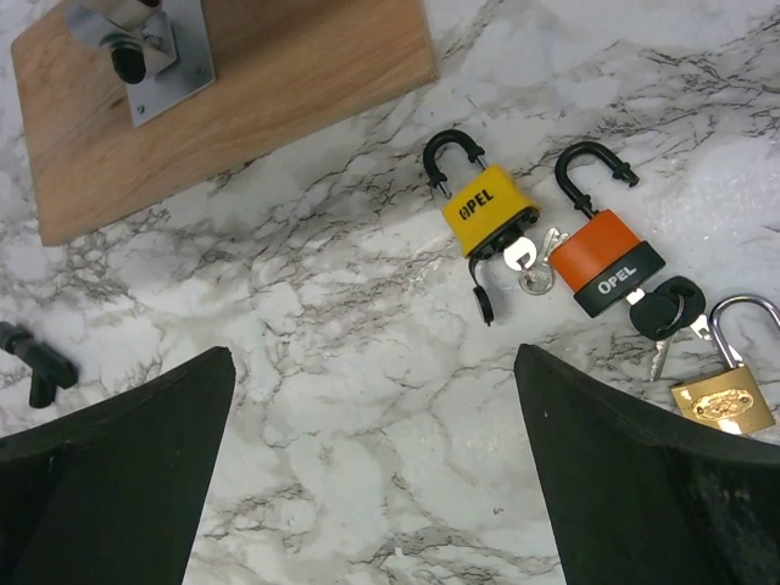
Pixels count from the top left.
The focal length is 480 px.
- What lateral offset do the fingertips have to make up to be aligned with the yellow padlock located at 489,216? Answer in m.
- 0.061 meters right
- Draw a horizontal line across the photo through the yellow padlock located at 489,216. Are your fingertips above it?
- No
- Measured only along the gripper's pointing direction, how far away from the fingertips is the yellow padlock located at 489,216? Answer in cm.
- About 12.4 centimeters
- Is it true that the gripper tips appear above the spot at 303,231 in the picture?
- No
